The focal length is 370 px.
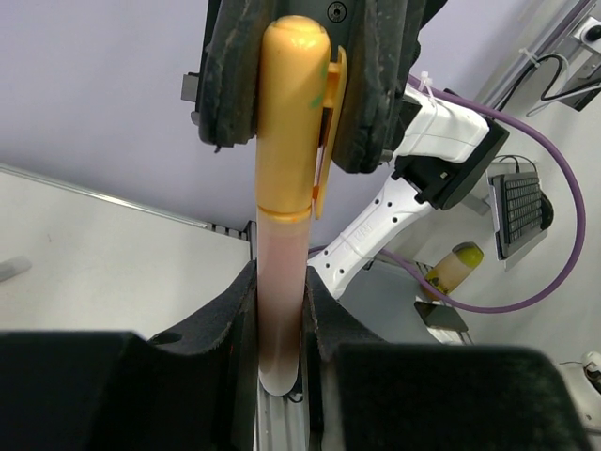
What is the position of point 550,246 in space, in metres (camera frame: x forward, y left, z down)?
(1.080, -0.747, 0.056)

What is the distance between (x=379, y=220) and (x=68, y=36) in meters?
0.538

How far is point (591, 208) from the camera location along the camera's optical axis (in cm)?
105.4

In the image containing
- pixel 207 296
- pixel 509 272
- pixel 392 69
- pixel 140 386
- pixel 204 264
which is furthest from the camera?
pixel 509 272

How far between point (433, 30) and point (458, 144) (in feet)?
1.196

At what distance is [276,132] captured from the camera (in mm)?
83

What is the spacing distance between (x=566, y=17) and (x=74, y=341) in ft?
2.690

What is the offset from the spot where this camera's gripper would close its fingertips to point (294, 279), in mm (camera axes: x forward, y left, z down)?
(-39, -4, -2)

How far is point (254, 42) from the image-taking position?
0.070m

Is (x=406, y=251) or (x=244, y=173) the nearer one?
(x=244, y=173)

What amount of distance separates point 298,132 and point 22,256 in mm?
592

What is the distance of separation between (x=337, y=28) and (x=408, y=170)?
16.22 inches

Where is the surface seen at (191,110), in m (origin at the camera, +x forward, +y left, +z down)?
(0.644, 0.190, -0.207)

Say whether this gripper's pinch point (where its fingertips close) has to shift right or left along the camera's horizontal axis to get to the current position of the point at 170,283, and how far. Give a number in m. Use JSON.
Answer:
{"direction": "left", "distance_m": 0.208}

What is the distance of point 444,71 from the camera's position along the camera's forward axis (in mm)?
691

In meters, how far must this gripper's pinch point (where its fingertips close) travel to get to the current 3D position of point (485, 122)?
0.359

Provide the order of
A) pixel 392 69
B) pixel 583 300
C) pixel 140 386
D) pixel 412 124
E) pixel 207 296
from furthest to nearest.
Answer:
pixel 583 300 → pixel 207 296 → pixel 412 124 → pixel 392 69 → pixel 140 386

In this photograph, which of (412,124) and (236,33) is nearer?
(236,33)

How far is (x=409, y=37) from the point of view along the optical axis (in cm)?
12.3

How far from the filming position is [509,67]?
2.197ft

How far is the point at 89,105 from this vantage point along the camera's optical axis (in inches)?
24.26

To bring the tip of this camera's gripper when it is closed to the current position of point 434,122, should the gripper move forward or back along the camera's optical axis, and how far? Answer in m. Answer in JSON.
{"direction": "forward", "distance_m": 0.186}

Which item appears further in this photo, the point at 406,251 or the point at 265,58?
the point at 406,251

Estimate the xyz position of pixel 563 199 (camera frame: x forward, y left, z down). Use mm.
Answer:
(970, -706, -75)

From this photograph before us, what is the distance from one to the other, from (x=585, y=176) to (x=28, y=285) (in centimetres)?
125.5

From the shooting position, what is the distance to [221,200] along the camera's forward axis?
2.551ft

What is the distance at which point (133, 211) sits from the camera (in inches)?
27.14
